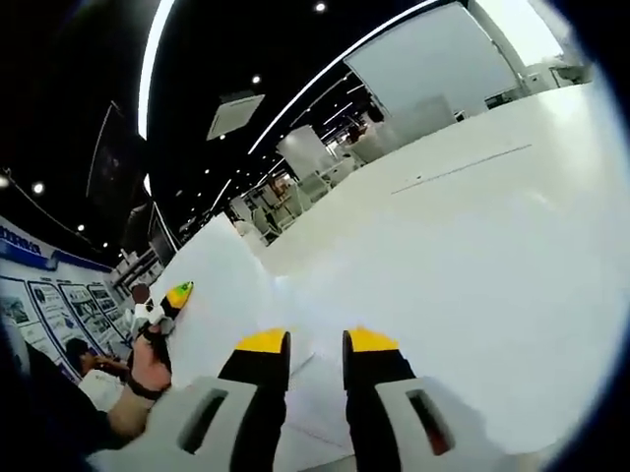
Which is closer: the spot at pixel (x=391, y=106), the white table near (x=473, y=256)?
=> the white table near (x=473, y=256)
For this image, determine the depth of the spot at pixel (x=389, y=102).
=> approx. 92.8 cm
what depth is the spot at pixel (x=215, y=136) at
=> approx. 301.1 cm
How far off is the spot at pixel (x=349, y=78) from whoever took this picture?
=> approx. 399.3 cm
